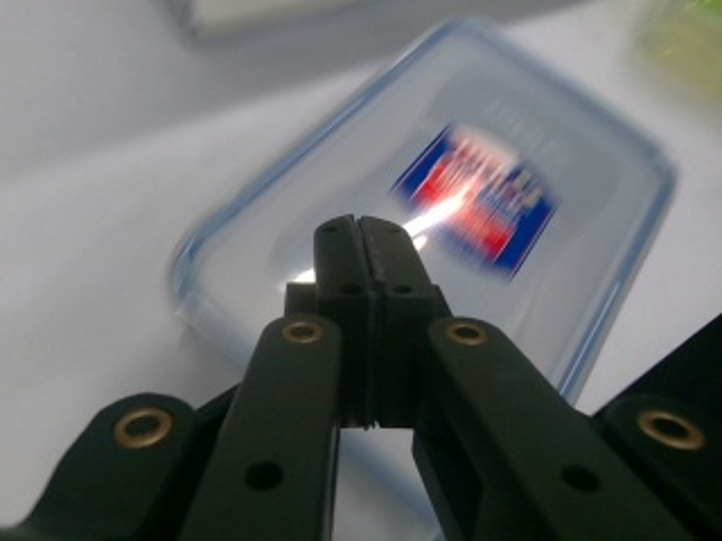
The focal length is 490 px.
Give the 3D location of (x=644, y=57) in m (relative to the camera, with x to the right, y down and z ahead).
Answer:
(0.208, -0.158, 0.377)

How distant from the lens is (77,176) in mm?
214

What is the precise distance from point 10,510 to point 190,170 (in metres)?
0.15

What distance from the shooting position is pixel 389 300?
87 millimetres

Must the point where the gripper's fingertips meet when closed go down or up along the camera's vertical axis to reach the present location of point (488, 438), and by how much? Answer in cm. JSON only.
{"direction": "down", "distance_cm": 2.5}

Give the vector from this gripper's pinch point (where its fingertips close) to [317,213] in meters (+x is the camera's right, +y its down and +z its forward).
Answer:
(-0.018, -0.024, 0.133)

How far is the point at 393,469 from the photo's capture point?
19.6 centimetres

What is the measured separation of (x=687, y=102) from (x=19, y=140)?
0.42 meters

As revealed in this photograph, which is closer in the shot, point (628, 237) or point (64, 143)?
point (64, 143)

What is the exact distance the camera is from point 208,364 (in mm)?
195

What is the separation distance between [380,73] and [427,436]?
0.837ft

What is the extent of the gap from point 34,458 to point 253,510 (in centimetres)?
16.2

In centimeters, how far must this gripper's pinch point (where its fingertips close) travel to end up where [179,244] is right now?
13.1

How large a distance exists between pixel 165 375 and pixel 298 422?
0.15m

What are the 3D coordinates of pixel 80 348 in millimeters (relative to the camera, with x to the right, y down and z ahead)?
(-110, 31, 183)

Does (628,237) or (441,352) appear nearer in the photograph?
(441,352)

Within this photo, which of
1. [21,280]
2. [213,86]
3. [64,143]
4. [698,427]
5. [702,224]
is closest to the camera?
[698,427]

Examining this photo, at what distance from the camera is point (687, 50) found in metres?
0.39

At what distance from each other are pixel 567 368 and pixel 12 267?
9.84 inches

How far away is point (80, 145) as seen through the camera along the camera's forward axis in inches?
8.68

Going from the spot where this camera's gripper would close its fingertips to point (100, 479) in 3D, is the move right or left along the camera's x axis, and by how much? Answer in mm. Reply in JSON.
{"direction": "left", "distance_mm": 25}

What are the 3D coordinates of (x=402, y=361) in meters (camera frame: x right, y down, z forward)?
(0.007, 0.016, 0.088)

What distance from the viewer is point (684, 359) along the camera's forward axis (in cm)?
26.3

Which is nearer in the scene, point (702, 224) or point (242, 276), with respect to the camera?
point (242, 276)

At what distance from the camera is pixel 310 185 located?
246 mm

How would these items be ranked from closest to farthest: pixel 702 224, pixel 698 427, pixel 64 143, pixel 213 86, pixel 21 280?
pixel 698 427 < pixel 21 280 < pixel 64 143 < pixel 213 86 < pixel 702 224

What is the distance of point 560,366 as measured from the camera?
0.24 metres
